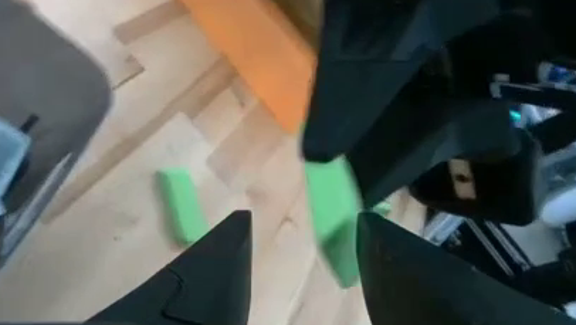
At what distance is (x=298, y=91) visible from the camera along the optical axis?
454mm

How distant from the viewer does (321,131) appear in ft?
0.431

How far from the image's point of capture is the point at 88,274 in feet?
0.874

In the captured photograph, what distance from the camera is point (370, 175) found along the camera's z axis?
0.150m

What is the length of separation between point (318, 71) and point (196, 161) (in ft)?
0.787

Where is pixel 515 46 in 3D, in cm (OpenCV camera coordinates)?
(8.3, -4.2, 16.9)

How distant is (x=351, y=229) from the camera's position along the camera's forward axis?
0.120m

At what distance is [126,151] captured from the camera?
1.063ft

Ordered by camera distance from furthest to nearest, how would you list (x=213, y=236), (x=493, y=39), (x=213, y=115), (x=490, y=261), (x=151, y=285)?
(x=490, y=261)
(x=213, y=115)
(x=493, y=39)
(x=213, y=236)
(x=151, y=285)

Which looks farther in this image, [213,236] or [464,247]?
[464,247]

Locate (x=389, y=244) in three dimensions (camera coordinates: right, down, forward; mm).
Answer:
(19, 15, 88)

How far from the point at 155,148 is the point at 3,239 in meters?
0.152

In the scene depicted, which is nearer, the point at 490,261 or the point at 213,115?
the point at 213,115

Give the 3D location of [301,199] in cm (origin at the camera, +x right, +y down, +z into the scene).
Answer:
(1.2, 3.5, 44.7)

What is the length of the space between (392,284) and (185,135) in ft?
1.012

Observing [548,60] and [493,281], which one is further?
[548,60]

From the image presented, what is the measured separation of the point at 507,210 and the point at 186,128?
25.3cm

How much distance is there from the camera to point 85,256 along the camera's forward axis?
27.0cm

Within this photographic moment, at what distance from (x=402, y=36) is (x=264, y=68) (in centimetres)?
32.7

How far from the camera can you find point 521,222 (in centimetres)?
20.6

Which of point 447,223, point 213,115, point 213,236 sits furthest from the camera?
point 447,223

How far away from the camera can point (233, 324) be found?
0.080 m

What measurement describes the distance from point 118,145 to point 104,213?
5.4 centimetres
